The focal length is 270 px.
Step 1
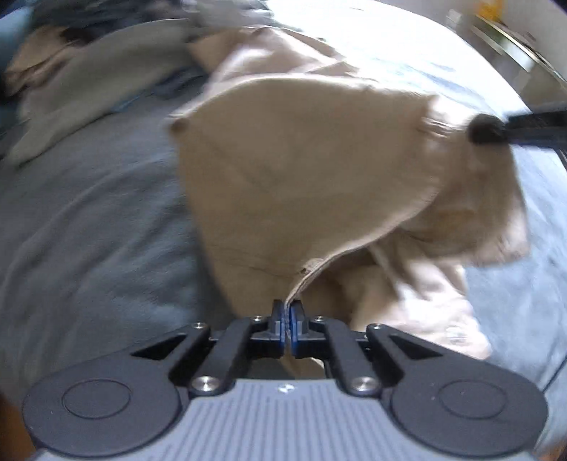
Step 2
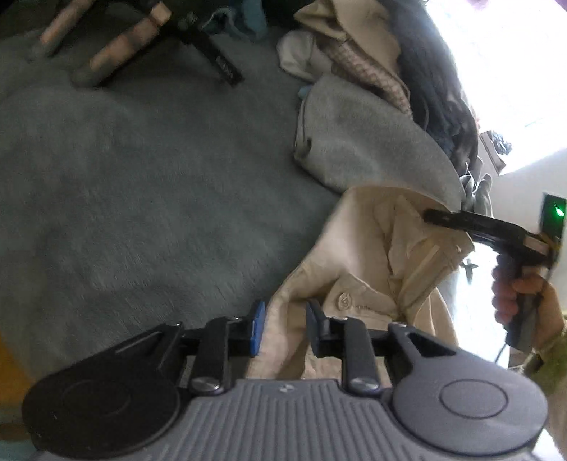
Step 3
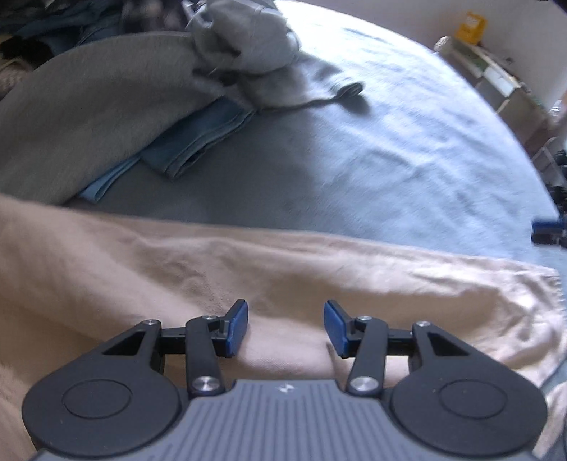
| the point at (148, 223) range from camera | 207 mm |
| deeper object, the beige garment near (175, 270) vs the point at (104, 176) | the point at (104, 176) |
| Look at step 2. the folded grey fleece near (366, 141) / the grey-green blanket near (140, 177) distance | 329 mm |
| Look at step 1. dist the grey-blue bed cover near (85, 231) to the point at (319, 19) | 706 mm |
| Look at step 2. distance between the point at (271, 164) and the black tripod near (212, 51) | 158 mm |
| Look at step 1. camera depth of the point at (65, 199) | 240 mm |
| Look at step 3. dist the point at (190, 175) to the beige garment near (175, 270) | 106 mm |
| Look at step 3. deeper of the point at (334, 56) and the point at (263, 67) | the point at (334, 56) |
